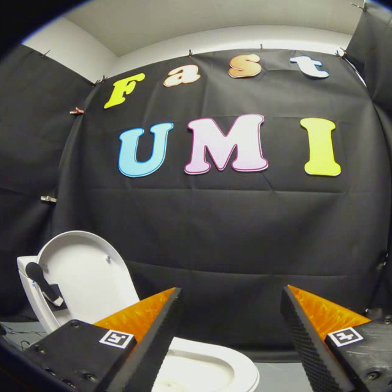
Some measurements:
* **the spot at 363,230 to the black cloth wall near 235,238 straight line (centimetres):** 53.9
* **the spot at 103,160 observed depth (centimetres):** 116.0
* **depth to the black cloth wall near 235,238 (centimetres):** 77.2
* **camera depth of the spot at 245,201 (centimetres):** 80.1
* **lens-to-spot at 256,219 distance (centimetres):** 76.4
